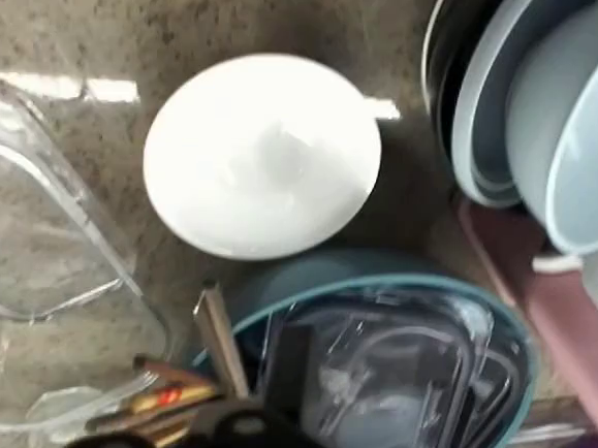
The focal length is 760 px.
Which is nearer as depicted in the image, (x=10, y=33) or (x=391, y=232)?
(x=10, y=33)

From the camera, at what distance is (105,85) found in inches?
17.15

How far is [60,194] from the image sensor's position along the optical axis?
1.286 feet

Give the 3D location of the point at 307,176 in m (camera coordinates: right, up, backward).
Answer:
(0.006, 0.028, -0.453)

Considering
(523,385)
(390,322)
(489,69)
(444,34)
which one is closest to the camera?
(489,69)

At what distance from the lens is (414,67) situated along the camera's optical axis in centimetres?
46.6

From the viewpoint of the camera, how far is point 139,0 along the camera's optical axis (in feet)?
1.355

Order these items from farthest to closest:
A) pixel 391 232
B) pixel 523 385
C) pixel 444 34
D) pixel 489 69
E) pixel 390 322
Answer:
1. pixel 391 232
2. pixel 523 385
3. pixel 390 322
4. pixel 444 34
5. pixel 489 69

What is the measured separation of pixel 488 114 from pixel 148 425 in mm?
250

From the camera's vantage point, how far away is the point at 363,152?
1.397 feet

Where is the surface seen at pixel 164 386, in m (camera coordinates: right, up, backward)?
(-0.071, -0.087, -0.408)

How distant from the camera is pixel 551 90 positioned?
364mm

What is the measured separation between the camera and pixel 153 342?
1.803 ft

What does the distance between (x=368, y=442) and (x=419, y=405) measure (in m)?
0.049

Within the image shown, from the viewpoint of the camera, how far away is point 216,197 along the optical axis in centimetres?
44.2

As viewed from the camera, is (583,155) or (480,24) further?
(583,155)

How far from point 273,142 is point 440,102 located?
0.337 feet

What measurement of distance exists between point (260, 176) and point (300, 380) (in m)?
0.327

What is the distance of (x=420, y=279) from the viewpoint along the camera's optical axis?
1.353ft

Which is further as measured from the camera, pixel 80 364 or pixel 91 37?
pixel 80 364

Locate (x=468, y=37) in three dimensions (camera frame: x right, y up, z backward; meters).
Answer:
(0.084, 0.092, -0.375)

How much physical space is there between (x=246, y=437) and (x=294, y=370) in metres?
0.025

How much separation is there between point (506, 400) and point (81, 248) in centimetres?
28.8
